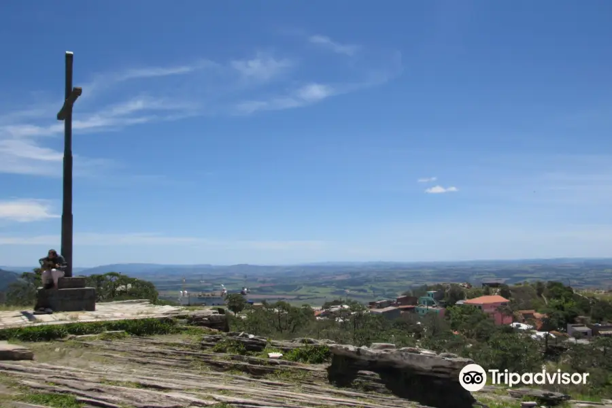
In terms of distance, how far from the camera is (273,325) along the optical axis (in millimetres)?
26500

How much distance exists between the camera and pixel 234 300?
31.0 m

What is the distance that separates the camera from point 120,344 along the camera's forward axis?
10.0 metres

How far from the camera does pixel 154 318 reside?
39.2 ft

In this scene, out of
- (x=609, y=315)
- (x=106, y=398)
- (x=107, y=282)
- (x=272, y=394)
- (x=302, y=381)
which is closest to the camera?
(x=106, y=398)

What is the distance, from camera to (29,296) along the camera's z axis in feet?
65.4

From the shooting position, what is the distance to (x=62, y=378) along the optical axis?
716cm

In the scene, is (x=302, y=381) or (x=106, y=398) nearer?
(x=106, y=398)

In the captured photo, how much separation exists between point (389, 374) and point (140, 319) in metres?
6.30

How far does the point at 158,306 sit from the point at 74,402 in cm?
945

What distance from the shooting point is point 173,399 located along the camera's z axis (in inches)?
253

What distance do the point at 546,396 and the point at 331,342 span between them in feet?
21.9

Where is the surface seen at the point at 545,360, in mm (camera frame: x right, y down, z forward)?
(17838, 11665, 34719)

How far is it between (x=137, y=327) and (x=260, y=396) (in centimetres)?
542

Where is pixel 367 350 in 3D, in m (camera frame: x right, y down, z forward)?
(1.23, 2.93, 9.34)

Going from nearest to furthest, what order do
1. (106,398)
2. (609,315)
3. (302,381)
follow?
(106,398), (302,381), (609,315)

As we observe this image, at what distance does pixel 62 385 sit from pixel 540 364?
2843cm

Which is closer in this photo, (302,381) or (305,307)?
(302,381)

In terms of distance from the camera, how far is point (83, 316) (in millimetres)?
12133

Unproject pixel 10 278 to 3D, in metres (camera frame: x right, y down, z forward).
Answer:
(-45.44, 11.45, 71.75)

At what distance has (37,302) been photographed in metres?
13.0

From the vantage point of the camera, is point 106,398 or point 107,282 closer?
point 106,398

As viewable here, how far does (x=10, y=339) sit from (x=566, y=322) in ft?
234
